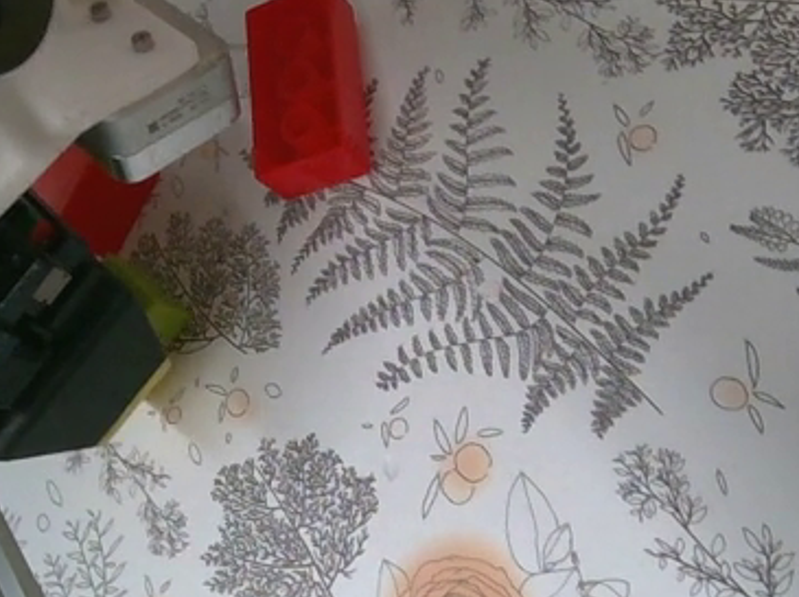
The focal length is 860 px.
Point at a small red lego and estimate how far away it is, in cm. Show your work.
Location: (311, 145)
Edge pixels: (252, 93), (361, 81)
Apparent size = √((361 - 252)² + (93 - 81)²) = 110 px
Actual size ≈ 3.5 cm
Depth = focal length · actual size / apparent size = 860 · 3.5 / 110 = 27.4 cm
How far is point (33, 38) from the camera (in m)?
0.13
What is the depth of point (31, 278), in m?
0.20
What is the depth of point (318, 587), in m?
0.25
